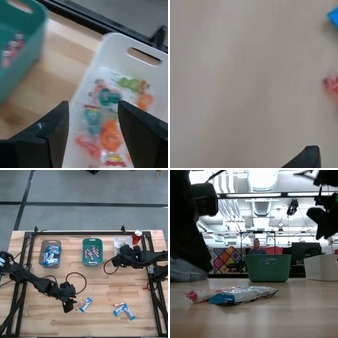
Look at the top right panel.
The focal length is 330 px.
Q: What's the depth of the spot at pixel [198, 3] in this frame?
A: roughly 16.6 cm
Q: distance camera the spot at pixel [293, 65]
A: roughly 16.0 cm
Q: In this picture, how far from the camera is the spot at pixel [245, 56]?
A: roughly 15.9 cm
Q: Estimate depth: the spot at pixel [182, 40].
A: roughly 15.9 cm
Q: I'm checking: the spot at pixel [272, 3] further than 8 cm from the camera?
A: yes
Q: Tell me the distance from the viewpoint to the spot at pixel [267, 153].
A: roughly 14.5 cm
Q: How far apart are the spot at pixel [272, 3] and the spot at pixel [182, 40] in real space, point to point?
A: roughly 4.6 cm
